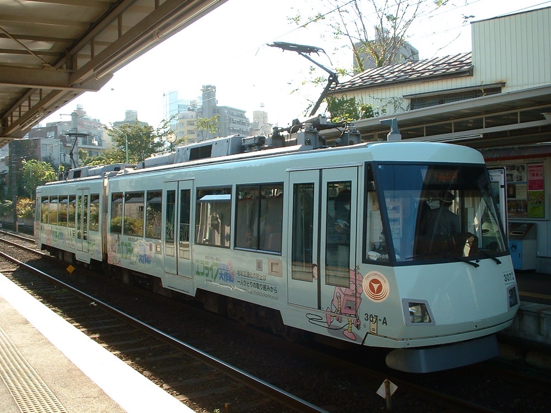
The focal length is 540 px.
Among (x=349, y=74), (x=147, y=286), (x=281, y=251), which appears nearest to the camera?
(x=281, y=251)

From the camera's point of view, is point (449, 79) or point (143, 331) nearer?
point (143, 331)

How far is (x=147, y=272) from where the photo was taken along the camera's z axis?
36.6ft

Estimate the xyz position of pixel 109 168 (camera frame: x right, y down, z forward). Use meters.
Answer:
(-4.72, -1.09, 15.38)

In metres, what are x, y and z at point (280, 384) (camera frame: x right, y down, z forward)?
(0.06, 2.18, 6.60)

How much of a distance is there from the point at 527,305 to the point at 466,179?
2.25 m

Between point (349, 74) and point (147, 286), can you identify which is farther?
point (349, 74)

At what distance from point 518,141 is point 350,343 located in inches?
244

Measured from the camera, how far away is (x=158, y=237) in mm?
10625

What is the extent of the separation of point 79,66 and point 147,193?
2.81 metres

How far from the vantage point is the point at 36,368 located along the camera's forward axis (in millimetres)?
6340

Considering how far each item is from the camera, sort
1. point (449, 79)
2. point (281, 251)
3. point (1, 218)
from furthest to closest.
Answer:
point (1, 218)
point (449, 79)
point (281, 251)

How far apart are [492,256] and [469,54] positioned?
15906 mm

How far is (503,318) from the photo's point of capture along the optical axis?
6.28 m

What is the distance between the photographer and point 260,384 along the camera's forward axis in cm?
629

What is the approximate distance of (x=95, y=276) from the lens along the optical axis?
15.7 meters

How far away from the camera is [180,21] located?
6.58 meters

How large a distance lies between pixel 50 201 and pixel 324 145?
14.1 m

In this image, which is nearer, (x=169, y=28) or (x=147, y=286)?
(x=169, y=28)

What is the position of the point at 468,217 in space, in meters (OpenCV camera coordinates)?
(2.32, 0.13, 6.47)

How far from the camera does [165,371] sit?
23.6ft

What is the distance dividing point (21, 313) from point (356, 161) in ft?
22.9

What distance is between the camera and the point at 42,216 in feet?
66.1
